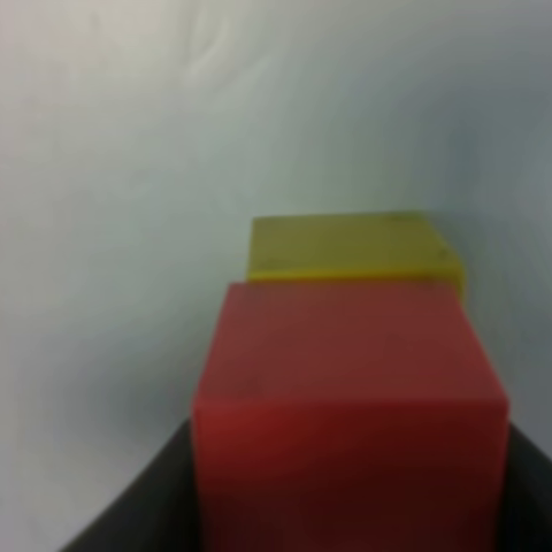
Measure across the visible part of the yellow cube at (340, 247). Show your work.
True size ≈ 4.4 cm
Edges: (250, 240), (459, 258)
Size in the image = √((459 - 250)² + (258 - 240)²) = 210 px
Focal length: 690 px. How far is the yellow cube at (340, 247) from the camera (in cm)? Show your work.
Distance from the camera = focal length × true size / size in the image = 690 × 4.4 / 210 = 14.5 cm
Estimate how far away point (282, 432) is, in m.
0.10
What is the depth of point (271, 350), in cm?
10.9
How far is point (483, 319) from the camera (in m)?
0.17
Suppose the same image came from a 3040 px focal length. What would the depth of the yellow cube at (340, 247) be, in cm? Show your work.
Distance from the camera = focal length × true size / size in the image = 3040 × 4.4 / 210 = 63.7 cm
